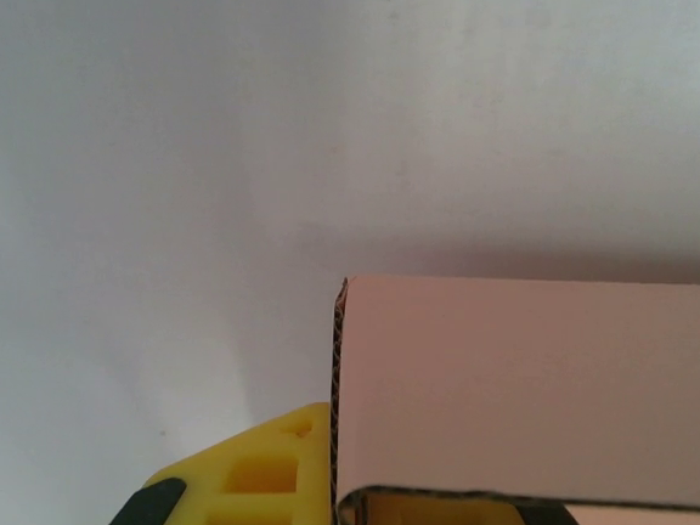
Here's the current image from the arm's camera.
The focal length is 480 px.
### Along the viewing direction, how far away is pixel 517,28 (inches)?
2.8 in from the camera.

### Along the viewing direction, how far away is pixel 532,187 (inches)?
3.4 in from the camera.

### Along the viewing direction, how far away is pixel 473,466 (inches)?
2.4 in from the camera.

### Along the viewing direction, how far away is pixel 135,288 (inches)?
5.0 in from the camera.

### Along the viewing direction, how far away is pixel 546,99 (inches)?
3.0 in from the camera.

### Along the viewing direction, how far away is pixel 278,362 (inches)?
5.2 in from the camera.

